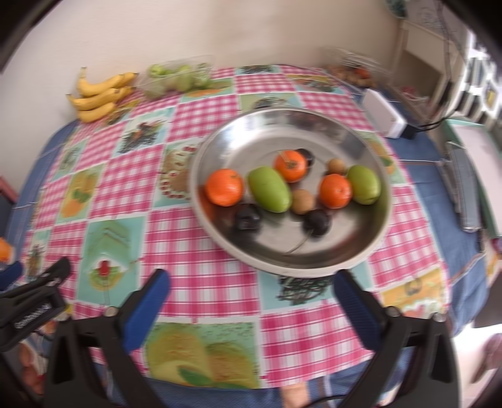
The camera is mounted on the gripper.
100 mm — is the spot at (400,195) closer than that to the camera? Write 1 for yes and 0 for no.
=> 0
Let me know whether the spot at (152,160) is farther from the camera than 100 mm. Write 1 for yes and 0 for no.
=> 1
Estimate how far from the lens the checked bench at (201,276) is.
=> 179 mm
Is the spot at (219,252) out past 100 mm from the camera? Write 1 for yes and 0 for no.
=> 1
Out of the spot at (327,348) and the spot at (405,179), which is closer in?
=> The spot at (327,348)
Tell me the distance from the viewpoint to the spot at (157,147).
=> 272 mm
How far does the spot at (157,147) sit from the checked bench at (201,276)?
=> 219 mm
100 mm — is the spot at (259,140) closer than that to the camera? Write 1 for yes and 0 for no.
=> 0
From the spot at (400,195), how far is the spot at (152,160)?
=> 370 mm
